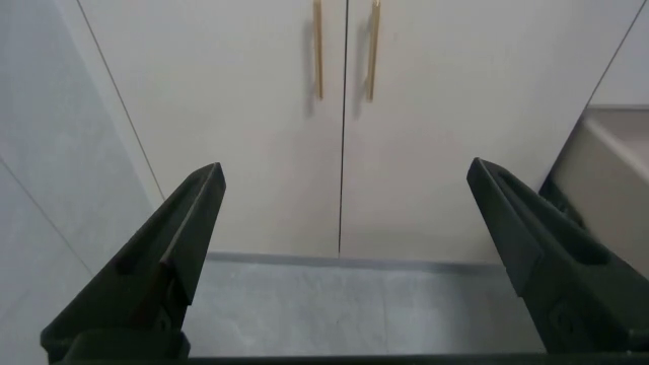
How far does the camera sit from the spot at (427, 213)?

Approx. 28.9 inches

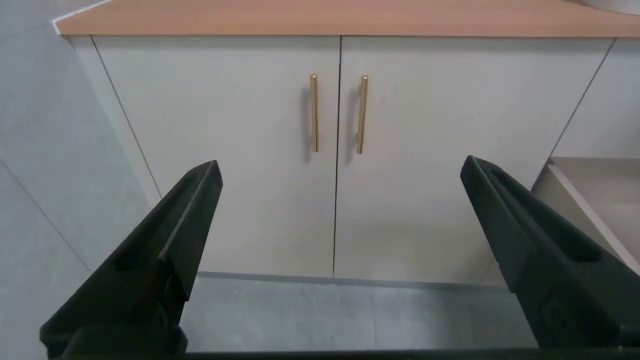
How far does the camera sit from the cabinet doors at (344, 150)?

Approx. 25.3 inches

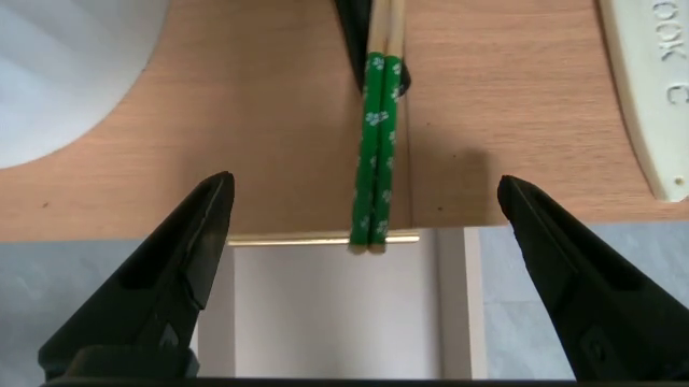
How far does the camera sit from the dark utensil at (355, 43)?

Approx. 6.3 inches

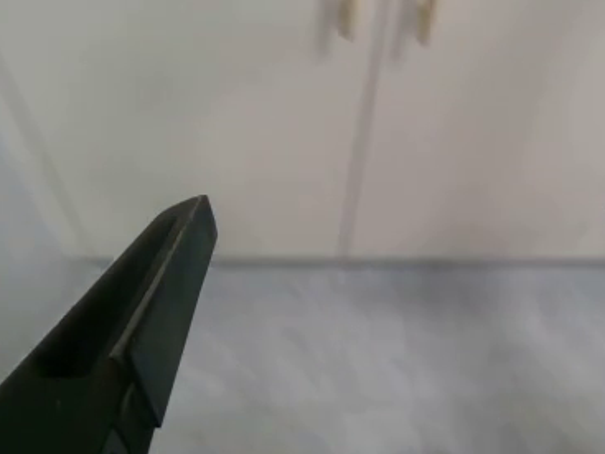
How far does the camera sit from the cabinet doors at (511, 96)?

Approx. 25.6 inches

